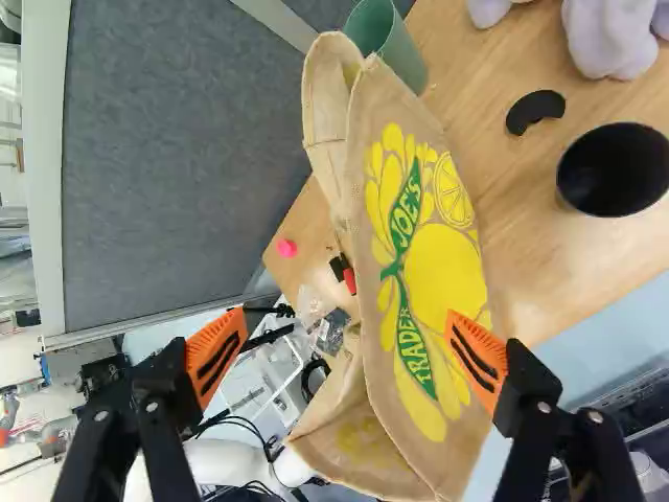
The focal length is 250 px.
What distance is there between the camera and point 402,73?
0.414 metres

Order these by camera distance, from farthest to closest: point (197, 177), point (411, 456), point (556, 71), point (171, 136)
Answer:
point (197, 177) > point (171, 136) > point (556, 71) > point (411, 456)

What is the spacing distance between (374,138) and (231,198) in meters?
0.461

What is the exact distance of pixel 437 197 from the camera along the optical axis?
0.374 metres

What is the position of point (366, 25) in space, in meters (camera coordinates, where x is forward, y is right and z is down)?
(0.389, 0.035, -0.375)

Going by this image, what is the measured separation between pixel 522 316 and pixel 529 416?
0.393 metres

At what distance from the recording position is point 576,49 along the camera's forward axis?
11.82 inches

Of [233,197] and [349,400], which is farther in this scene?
[233,197]

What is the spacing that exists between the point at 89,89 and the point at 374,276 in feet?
1.512

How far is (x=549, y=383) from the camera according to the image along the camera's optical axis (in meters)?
0.108

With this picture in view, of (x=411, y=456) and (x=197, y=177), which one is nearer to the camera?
(x=411, y=456)

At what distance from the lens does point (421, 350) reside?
0.303m

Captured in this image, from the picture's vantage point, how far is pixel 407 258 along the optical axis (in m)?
0.328

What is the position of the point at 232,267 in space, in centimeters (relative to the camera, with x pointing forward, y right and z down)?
(82.6, -36.9, 1.7)

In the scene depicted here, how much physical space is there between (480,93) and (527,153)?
133 millimetres

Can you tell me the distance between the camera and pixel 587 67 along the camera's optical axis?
1.006 ft

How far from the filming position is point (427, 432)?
0.245m
